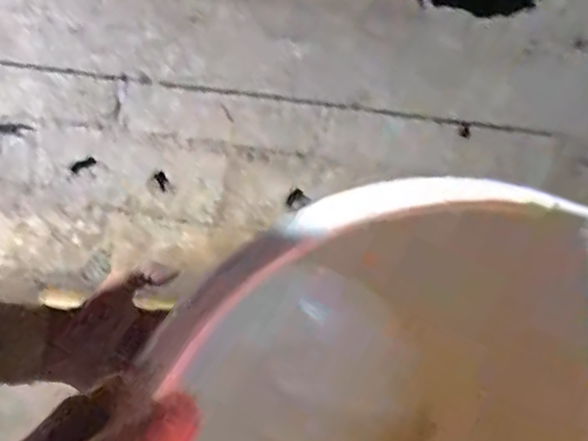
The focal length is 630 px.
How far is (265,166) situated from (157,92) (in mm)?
258

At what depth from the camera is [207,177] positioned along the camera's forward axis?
128.2 centimetres

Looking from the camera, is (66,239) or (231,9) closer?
(231,9)

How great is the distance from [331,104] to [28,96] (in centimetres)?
59.3

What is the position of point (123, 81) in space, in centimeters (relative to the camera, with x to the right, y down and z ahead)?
(-33.0, -26.9, 119.6)

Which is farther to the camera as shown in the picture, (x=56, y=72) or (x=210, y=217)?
(x=210, y=217)

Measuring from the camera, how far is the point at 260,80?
3.922ft

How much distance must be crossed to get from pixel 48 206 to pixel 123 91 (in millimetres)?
300

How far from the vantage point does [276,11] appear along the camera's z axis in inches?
45.84

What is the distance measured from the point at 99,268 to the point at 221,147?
38.4 centimetres

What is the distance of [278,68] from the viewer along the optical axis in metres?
1.189

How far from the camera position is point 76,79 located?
118.5cm

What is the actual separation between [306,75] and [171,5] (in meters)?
0.282

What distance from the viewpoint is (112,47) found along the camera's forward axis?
46.04 inches

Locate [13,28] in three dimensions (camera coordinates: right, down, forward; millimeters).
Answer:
(-519, -357, 1128)

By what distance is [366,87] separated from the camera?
122.3cm

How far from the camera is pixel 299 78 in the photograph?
3.922 ft

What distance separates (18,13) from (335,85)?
0.603 meters

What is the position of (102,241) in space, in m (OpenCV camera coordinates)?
(-0.410, 0.044, 1.317)

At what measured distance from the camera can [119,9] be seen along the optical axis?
115.7 centimetres

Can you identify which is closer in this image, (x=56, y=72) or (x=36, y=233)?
(x=56, y=72)
